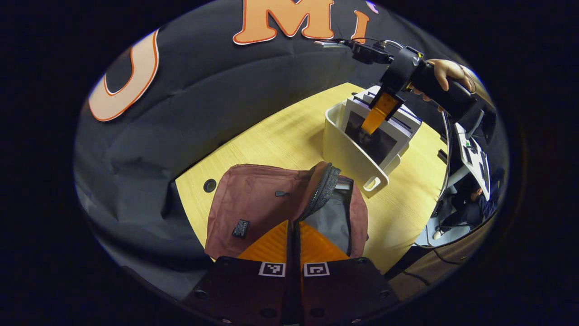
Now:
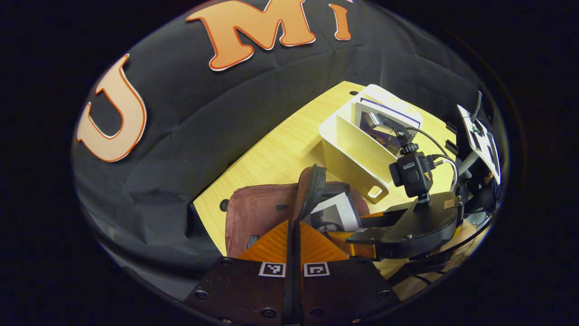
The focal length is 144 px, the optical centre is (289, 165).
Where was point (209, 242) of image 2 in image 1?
[186, 227]
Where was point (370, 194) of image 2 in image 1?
[365, 186]
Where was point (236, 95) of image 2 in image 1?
[247, 71]
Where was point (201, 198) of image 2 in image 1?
[184, 176]
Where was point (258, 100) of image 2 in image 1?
[266, 81]
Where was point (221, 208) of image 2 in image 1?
[206, 189]
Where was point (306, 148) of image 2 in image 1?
[304, 136]
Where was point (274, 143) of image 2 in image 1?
[271, 128]
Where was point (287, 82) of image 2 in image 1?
[296, 70]
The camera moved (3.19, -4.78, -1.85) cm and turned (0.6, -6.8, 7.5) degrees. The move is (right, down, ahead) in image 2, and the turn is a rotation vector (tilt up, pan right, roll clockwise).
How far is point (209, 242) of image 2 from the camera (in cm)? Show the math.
Match in image 1: (186, 227)
Lens distortion: too large to triangulate
Depth by eye ≈ 44.2 cm
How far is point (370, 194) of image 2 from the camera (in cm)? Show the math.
Match in image 1: (365, 186)
Lens distortion: too large to triangulate
Depth by eye ≈ 34.6 cm
